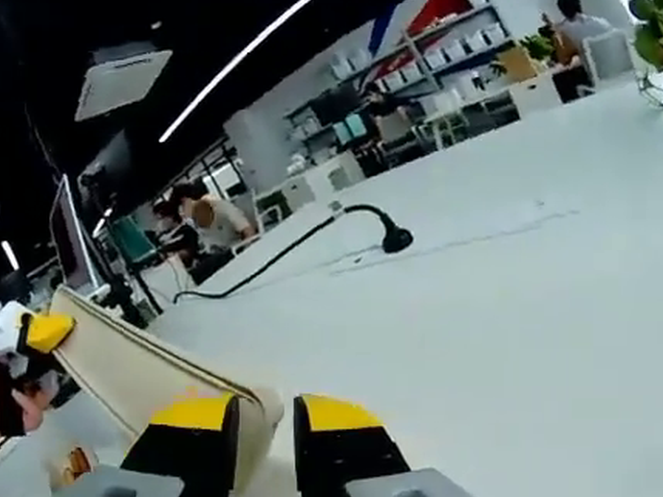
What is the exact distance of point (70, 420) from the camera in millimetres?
296

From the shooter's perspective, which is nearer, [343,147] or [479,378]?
[479,378]

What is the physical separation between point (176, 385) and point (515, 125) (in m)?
0.83

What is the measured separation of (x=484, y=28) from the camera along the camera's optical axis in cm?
330.0

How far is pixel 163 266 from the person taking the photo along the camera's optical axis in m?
1.83

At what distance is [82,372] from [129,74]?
3.35 metres

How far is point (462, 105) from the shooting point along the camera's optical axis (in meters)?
2.52

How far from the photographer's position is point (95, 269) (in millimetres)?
503

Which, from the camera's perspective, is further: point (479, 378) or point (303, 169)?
point (303, 169)

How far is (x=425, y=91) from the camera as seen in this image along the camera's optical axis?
413.8 centimetres

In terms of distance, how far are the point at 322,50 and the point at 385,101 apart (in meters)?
1.59

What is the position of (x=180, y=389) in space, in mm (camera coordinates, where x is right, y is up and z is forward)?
(-68, -67, 130)

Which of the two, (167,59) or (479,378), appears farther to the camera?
(167,59)

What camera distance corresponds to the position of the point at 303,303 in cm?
36.0

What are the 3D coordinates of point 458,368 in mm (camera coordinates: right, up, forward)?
(75, -67, 169)

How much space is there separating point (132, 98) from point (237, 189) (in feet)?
9.13

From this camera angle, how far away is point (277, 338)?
0.31 metres

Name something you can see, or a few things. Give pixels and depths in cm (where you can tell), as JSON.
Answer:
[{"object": "black cable", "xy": [295, 243]}, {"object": "white worktop", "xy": [520, 327], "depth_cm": 16.8}]
